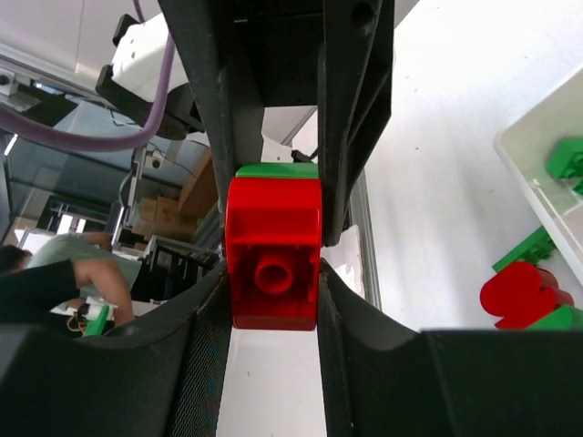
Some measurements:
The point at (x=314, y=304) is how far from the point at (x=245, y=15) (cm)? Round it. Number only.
12

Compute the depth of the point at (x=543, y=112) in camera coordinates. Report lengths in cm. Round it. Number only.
30

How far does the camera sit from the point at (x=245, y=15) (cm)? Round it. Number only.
15

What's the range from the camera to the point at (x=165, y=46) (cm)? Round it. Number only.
32

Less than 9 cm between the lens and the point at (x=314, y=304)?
no

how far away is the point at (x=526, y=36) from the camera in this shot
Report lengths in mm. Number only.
439

